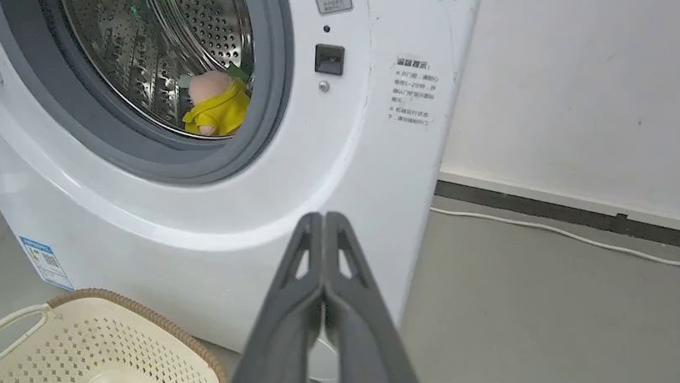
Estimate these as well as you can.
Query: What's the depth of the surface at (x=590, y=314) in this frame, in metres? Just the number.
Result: 0.737
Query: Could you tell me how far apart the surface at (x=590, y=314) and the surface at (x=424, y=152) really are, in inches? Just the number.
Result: 24.3
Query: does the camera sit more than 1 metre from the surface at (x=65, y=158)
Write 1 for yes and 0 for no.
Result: 0
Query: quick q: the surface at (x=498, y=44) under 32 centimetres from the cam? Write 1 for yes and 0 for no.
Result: 0
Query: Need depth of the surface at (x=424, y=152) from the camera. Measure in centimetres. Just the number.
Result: 31.6
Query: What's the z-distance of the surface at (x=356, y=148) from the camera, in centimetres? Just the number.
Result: 33.2
